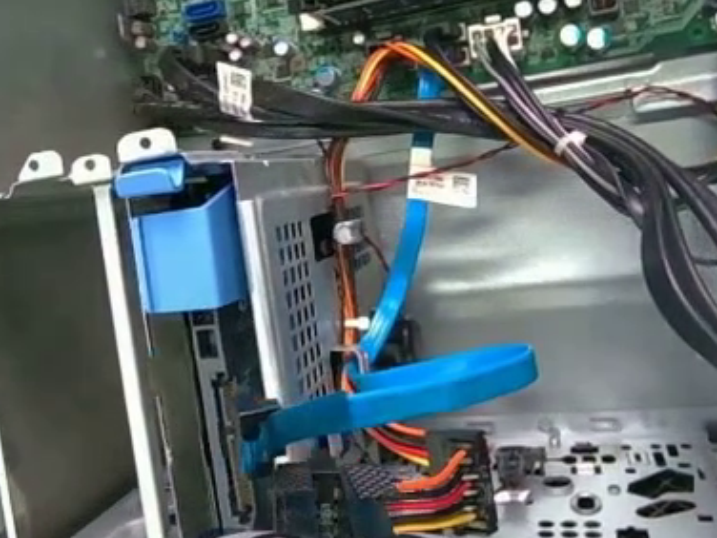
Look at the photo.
Question: Kindly provide the distance between the drive cage @ (294, 266) and the spot at (492, 302). [meters] Round it. Just the number.
Answer: 0.13

Question: Give me the depth of the drive cage @ (294, 266). [meters] Round it. Just the number.
Answer: 0.23

Question: What distance is there between the spot at (290, 346) and the perforated case floor @ (628, 506)? [meters] Round it. Just the number.
Answer: 0.13

